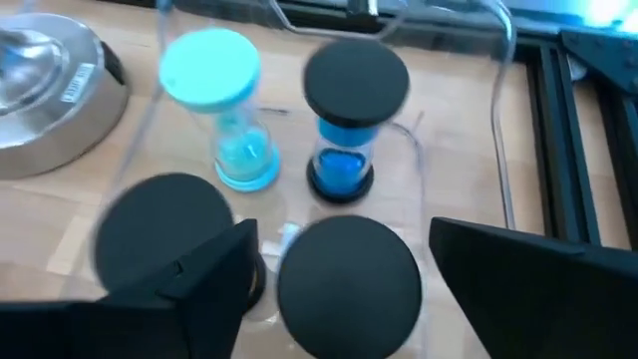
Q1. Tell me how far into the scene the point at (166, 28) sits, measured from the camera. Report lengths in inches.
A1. 11.6 inches

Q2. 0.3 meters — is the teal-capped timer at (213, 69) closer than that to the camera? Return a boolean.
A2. true

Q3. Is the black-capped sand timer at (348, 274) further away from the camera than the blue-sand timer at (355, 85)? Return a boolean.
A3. false

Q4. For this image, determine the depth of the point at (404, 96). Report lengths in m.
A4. 0.134 meters

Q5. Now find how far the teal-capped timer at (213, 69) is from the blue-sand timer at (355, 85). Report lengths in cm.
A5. 6.2 centimeters

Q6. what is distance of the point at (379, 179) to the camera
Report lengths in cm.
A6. 23.2 centimeters

